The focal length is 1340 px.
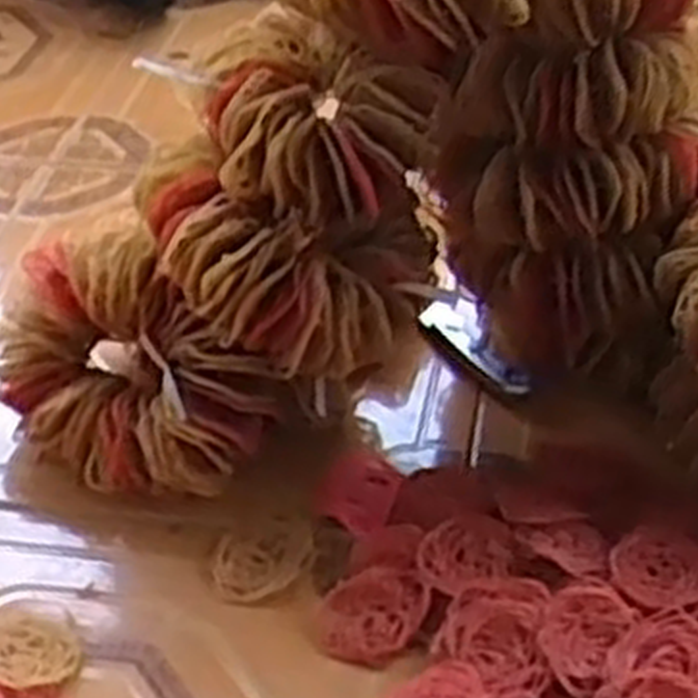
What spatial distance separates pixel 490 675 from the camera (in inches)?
27.07

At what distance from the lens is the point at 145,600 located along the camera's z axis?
76.6 cm

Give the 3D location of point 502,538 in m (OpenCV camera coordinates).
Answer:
(0.086, 0.106, 0.755)

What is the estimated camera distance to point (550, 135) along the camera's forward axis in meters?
0.766

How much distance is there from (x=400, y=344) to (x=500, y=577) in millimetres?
151

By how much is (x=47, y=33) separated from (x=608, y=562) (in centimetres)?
90.8

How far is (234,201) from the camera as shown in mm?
761

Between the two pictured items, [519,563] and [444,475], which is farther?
[444,475]

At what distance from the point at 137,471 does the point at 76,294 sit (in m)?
0.113

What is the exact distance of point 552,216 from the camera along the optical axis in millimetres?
786

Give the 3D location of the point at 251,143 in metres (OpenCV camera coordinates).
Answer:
(-0.055, -0.116, 0.754)

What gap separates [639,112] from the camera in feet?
2.466

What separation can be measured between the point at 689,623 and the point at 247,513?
26.6cm

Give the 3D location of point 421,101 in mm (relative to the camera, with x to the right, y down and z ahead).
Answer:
(42, -145, 772)

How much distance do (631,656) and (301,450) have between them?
24.2 centimetres

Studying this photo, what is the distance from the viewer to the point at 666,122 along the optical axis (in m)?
0.770

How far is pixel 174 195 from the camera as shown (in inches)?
30.57

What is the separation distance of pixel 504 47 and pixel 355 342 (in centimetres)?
18.9

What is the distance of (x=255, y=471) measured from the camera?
2.653 ft

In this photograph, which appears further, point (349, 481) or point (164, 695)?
point (349, 481)
